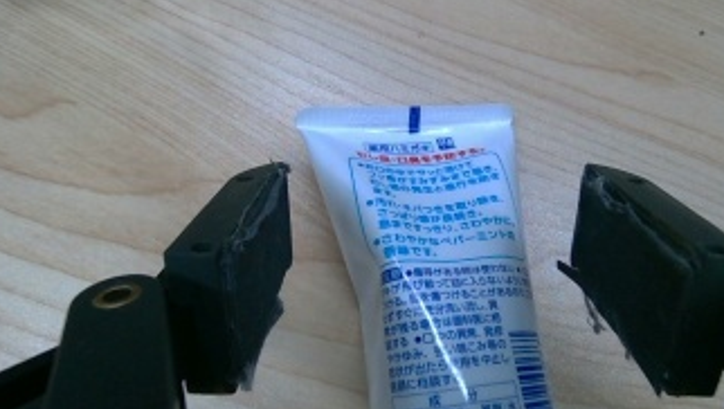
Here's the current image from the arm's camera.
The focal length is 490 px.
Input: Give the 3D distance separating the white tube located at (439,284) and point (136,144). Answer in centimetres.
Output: approx. 9.9 centimetres
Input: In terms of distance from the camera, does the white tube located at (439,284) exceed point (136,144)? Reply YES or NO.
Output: NO
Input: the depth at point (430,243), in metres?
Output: approx. 0.110 metres
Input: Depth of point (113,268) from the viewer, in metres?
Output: approx. 0.137 metres
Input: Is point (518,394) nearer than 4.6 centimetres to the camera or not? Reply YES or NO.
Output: NO
